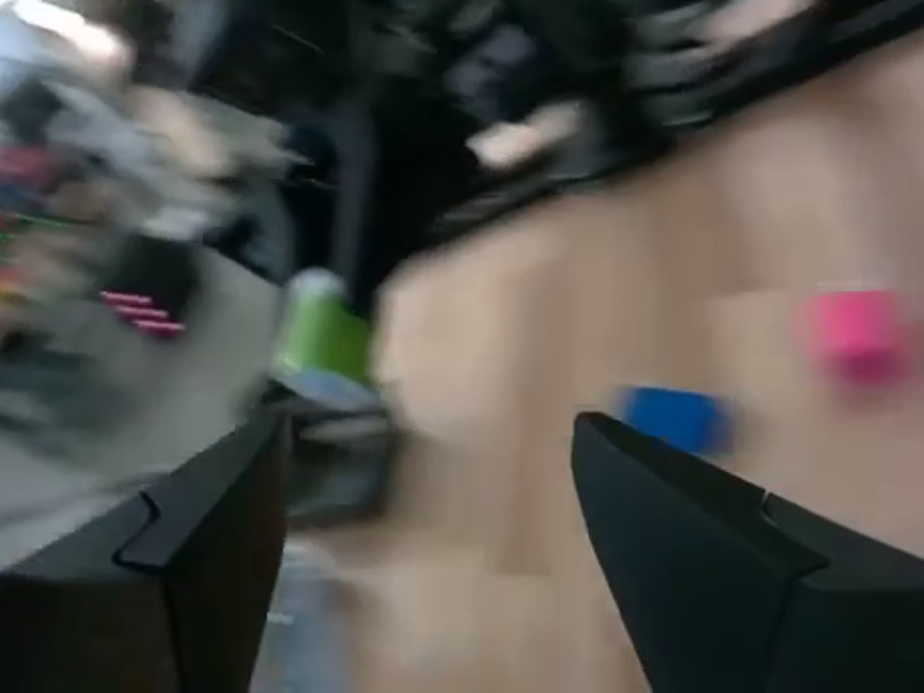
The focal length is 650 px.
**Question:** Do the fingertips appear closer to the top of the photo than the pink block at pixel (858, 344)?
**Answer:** no

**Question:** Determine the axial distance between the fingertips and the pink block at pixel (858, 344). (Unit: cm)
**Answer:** 21.0 cm

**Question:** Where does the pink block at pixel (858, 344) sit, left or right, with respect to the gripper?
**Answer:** right

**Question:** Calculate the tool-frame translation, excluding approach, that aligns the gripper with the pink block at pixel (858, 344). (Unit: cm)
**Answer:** right: 23.0 cm; down: 6.0 cm

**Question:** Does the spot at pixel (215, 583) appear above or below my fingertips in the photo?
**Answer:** below

